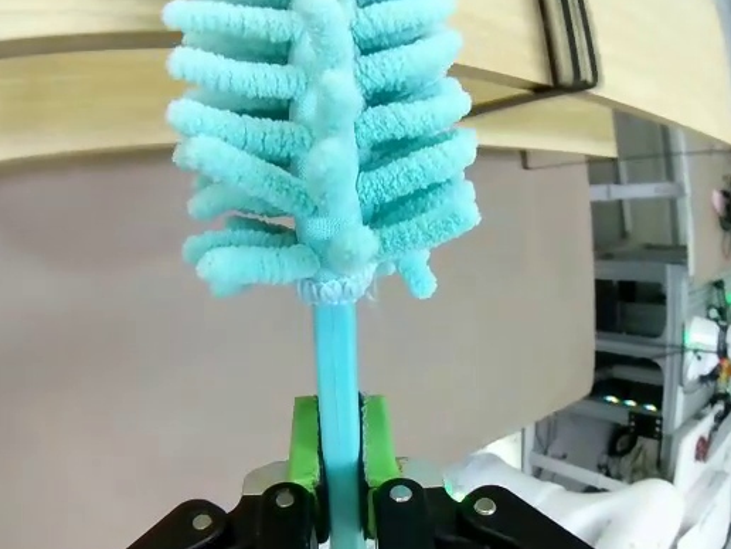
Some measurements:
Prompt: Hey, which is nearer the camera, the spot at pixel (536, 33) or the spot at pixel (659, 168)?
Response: Between the spot at pixel (536, 33) and the spot at pixel (659, 168), the one that comes first in depth is the spot at pixel (536, 33).

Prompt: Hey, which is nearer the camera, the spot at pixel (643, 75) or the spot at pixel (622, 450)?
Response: Between the spot at pixel (643, 75) and the spot at pixel (622, 450), the one that comes first in depth is the spot at pixel (643, 75).

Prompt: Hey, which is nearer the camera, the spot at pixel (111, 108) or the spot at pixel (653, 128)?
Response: Between the spot at pixel (111, 108) and the spot at pixel (653, 128), the one that comes first in depth is the spot at pixel (111, 108).

